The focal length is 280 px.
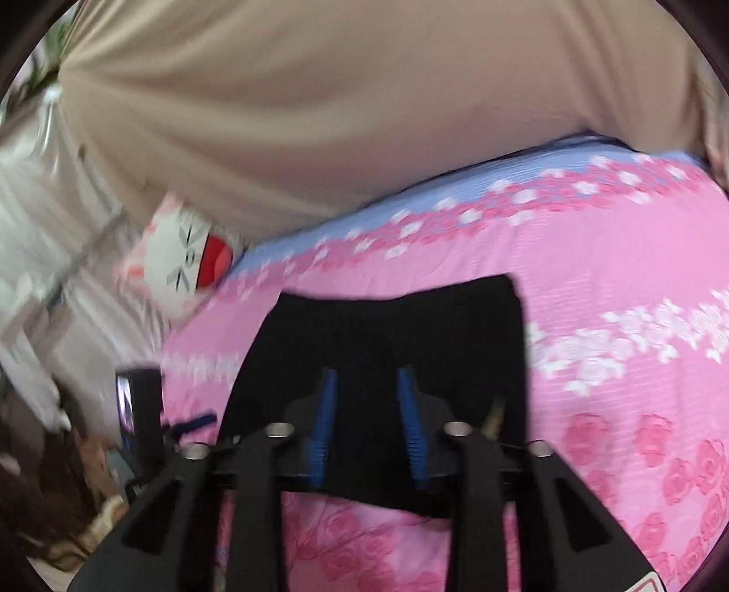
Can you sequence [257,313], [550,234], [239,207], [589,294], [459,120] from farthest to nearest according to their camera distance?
[239,207], [257,313], [459,120], [550,234], [589,294]

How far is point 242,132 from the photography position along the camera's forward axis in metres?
0.429

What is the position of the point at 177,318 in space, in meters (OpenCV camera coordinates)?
(-0.607, 0.043, 0.755)

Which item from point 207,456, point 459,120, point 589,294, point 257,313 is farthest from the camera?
point 257,313

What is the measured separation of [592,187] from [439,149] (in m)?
0.266

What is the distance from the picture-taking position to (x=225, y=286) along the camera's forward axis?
774 mm

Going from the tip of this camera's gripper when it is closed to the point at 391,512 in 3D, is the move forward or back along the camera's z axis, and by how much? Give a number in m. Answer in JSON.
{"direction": "forward", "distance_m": 0.049}

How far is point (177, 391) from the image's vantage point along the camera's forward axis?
490 mm

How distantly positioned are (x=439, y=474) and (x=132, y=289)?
39.61 inches

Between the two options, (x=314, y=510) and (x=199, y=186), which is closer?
(x=314, y=510)

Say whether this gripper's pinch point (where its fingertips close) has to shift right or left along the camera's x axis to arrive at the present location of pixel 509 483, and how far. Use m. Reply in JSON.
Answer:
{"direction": "right", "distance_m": 0.042}

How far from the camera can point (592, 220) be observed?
0.254 meters

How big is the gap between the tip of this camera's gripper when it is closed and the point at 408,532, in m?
0.141

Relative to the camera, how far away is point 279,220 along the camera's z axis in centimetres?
68.2

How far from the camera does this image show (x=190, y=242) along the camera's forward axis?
721mm

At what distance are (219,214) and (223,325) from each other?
352mm

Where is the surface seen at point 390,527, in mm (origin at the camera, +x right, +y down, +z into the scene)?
(19, 173, 168)

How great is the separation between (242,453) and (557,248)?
336 millimetres

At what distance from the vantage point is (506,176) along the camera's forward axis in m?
0.406

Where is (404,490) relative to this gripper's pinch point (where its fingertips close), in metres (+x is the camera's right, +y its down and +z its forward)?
(0.029, 0.108, 0.054)

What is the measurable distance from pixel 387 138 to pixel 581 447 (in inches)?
18.92

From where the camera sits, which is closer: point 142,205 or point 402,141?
point 402,141

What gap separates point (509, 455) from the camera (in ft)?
0.229

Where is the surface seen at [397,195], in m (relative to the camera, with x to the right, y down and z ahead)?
(0.065, -0.232, 0.561)

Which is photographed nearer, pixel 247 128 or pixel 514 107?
pixel 514 107

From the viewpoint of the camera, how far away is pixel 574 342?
0.187 metres

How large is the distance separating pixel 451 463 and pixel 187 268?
88.6cm
